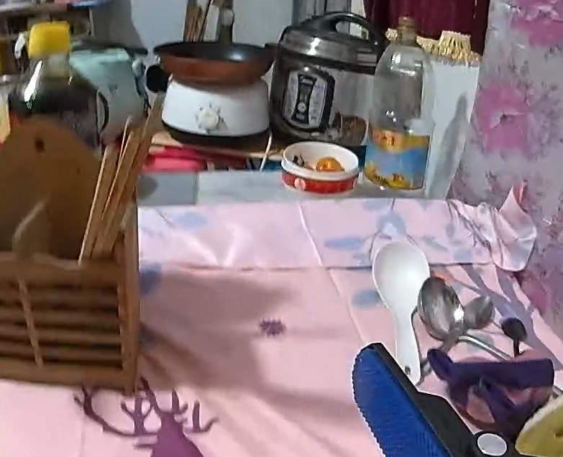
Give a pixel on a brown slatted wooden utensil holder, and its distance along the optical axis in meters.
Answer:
(37, 301), 0.267 meters

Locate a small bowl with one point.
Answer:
(321, 168)

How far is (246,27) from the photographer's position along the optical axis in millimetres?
2088

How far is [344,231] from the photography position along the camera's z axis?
22.58 inches

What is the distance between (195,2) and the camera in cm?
211.1

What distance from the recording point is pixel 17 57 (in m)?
1.661

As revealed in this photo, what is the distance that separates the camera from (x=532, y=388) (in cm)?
28.2

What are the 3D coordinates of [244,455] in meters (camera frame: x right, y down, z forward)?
(-0.018, 0.152, 0.268)

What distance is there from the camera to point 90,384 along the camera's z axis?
0.996 feet

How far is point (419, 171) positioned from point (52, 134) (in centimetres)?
56.4

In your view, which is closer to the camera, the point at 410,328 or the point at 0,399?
the point at 0,399

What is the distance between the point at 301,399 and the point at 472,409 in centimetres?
13.4

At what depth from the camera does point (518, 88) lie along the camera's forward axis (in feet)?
1.754

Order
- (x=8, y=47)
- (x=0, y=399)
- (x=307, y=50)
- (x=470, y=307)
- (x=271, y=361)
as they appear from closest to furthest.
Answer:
(x=0, y=399) < (x=271, y=361) < (x=470, y=307) < (x=307, y=50) < (x=8, y=47)

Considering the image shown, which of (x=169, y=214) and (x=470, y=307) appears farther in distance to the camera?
(x=169, y=214)

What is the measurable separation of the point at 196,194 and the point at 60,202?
1.277ft

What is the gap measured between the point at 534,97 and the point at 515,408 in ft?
1.363

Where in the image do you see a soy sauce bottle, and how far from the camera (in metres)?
(51, 75), 0.288 metres

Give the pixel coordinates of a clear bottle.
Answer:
(396,118)

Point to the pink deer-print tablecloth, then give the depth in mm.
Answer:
(245, 455), 268 mm

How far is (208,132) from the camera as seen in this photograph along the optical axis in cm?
83.6

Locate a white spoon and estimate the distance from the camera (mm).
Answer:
(403, 290), 457 mm

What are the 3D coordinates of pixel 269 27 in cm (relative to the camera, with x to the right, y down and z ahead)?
(-2.3, -101.6, 209.8)
